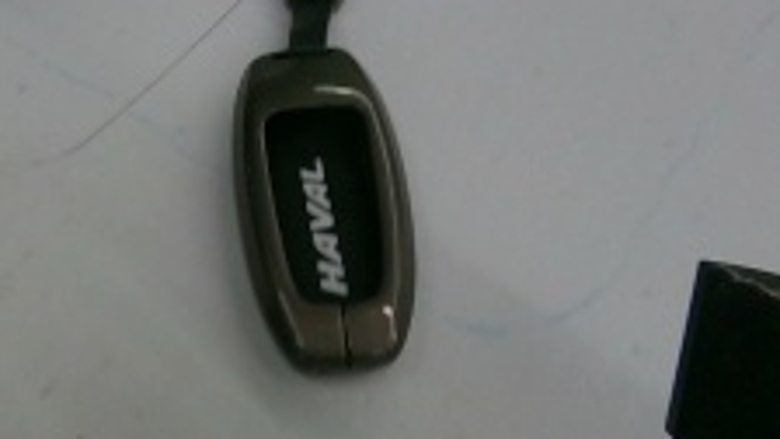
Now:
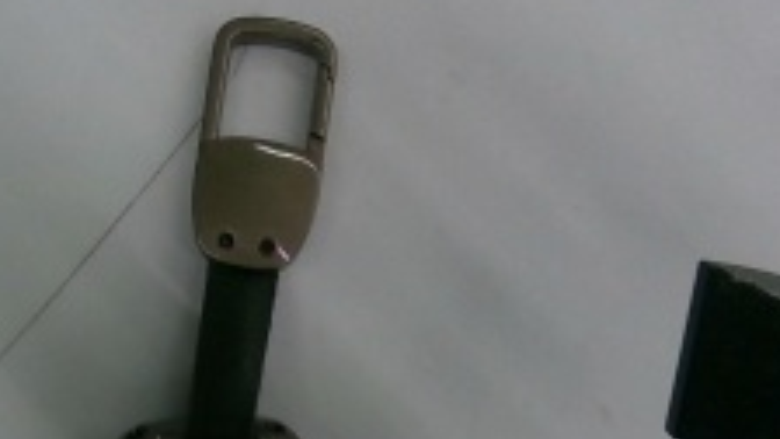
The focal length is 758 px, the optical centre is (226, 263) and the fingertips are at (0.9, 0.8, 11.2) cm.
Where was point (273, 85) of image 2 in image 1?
out of view
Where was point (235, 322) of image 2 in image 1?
[311, 18]
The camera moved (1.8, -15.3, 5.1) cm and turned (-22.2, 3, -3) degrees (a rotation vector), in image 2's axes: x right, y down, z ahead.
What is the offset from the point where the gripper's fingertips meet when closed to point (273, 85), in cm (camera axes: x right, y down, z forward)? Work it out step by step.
In image 1: out of view, so can't triangulate
Depth ≈ 13.4 cm
Right of the camera = (x - centre x) · depth / focal length = (273 - 226) · 13.4 / 758 = 0.8 cm
Down from the camera = (y - centre y) · depth / focal length = (85 - 263) · 13.4 / 758 = -3.1 cm
Offset = (right, down, depth) - fingertips = (0.8, -3.1, 13.4) - (0.9, 0.8, 11.2) = (-0.1, -3.9, 2.2) cm
Between the fingers? no
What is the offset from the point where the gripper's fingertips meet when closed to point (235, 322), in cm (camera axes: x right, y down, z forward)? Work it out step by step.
In image 1: (311, 18)
Lens distortion: small
Without the rotation = (311, 18) rotated by (22.2, -3, 3) degrees = (311, -367)
Parallax in y = -367 - 322 = -689 px
Pixels from centre = -367 - 263 = -630 px
Depth = (focal length · move down - pixels from centre · move ahead) / parallax = (758 · (-15.3) - (-630) · 5.1) / (-689) = (-11597.4 - (-3213)) / (-689) = -8384.4 / (-689) = 12.2 cm
Right of the camera = (x - centre x) · depth / focal length = (235 - 226) · 12.2 / 758 = 0.1 cm
Down from the camera = (y - centre y) · depth / focal length = (322 - 263) · 12.2 / 758 = 0.9 cm
Offset = (right, down, depth) - fingertips = (0.1, 0.9, 12.2) - (0.9, 0.8, 11.2) = (-0.8, 0.1, 1.0) cm
Between the fingers? maybe
